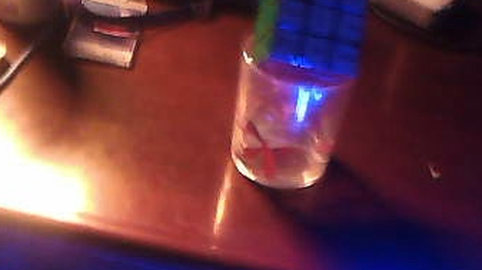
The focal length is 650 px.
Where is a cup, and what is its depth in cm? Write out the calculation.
Location: (291, 107)
Edges: (236, 105), (335, 138)
Apparent size = √((335 − 236)² + (138 − 105)²) = 104 px
Physical size ≈ 7.4 cm
Distance from the camera = focal length × physical size ÷ apparent size = 650 × 7.4 ÷ 104 = 46.2 cm
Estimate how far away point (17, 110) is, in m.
0.507
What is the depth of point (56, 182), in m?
0.458
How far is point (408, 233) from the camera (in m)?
0.466
